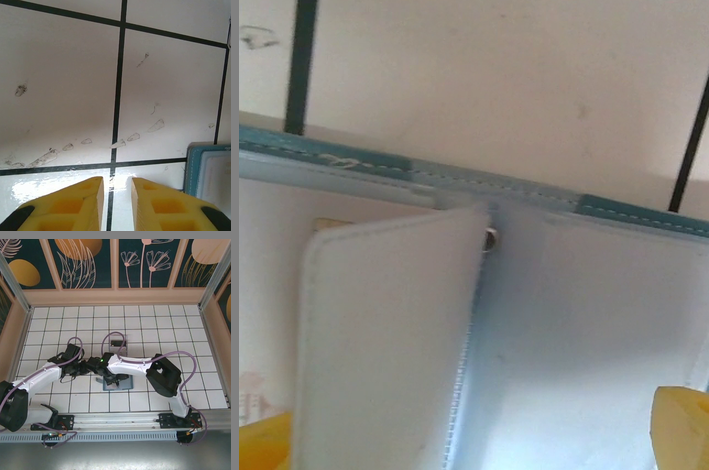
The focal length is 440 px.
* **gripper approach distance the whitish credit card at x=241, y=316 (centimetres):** 0.9
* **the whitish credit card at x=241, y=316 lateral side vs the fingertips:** left
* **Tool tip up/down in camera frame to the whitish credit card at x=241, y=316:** up
